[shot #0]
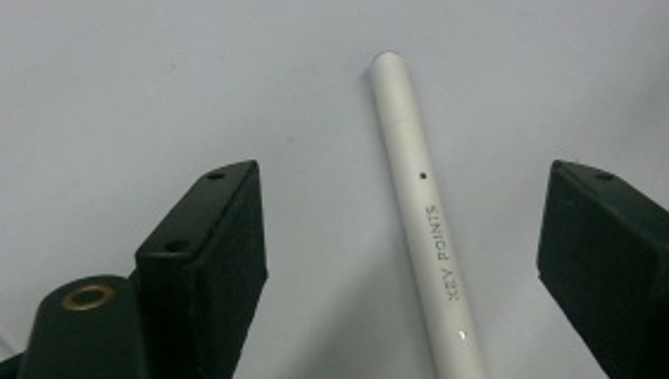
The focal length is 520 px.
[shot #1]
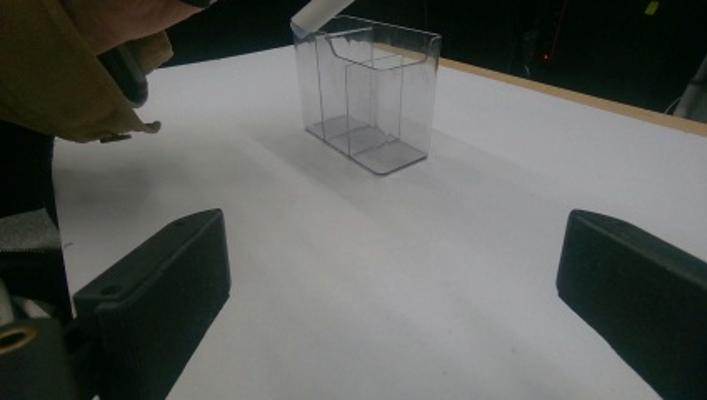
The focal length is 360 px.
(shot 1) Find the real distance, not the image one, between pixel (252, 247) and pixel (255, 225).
Roughly 2.2cm in a straight line.
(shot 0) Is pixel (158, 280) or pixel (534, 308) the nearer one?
Pixel (158, 280) is the nearer one.
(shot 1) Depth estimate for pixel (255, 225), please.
25.1cm.
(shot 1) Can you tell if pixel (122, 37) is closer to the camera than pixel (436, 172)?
Yes.
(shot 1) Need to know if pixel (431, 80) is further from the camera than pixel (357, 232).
Yes.
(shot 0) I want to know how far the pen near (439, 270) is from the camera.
Looks like 14.6cm.
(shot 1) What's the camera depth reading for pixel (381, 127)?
The camera is 27.9cm from pixel (381, 127).
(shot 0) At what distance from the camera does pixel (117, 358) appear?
Looks like 6.3cm.
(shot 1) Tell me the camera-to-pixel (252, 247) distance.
23.3cm from the camera.
